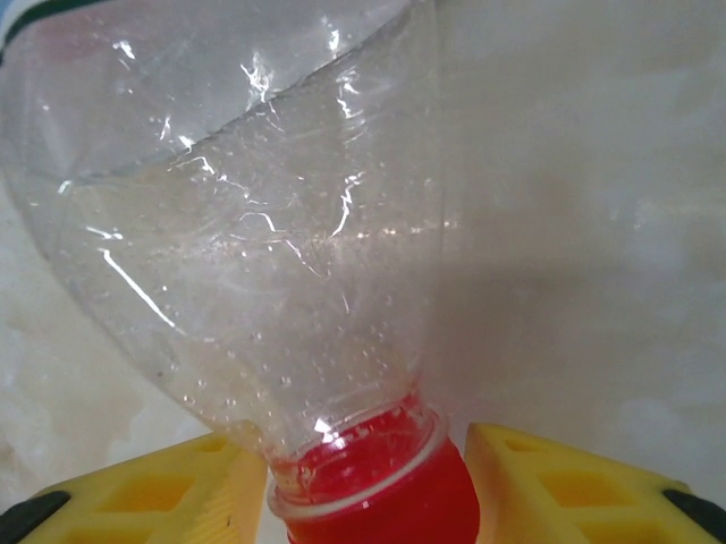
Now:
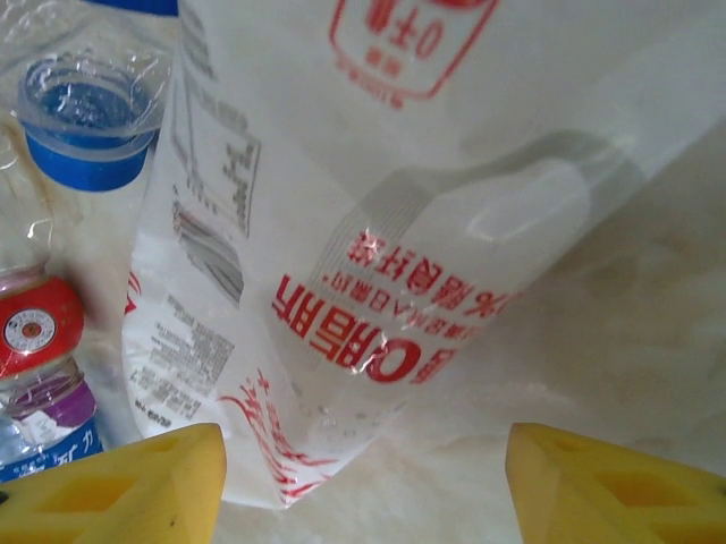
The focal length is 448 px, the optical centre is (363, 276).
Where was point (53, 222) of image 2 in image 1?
out of view
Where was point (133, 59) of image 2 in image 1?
out of view
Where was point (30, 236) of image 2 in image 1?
out of view
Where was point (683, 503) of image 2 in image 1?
on the gripper
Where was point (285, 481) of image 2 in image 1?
out of view
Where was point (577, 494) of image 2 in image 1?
on the gripper
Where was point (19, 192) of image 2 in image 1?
out of view
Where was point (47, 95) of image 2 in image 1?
out of view
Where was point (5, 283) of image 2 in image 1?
out of view
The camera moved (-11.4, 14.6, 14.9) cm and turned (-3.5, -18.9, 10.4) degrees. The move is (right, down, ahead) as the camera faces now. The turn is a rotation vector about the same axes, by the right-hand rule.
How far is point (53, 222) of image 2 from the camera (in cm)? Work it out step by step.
Same point in image 1: out of view, so can't triangulate
Estimated depth ≈ 19.7 cm
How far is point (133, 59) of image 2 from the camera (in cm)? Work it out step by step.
Same point in image 1: out of view, so can't triangulate
Estimated depth ≈ 12.1 cm
